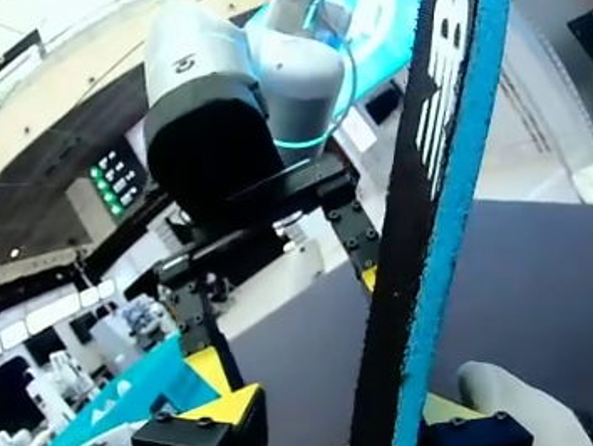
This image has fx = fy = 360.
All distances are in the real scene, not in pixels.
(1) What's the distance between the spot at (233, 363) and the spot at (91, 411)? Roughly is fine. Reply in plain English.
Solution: They're about 67 cm apart.
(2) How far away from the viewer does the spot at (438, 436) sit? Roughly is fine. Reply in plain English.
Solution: Maybe 7 cm.
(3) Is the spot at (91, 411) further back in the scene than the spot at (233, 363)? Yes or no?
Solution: yes
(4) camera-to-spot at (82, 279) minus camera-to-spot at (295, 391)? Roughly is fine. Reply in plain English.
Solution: Around 622 cm deeper.
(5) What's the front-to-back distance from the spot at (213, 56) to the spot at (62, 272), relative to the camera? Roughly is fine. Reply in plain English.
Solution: Something like 623 cm.
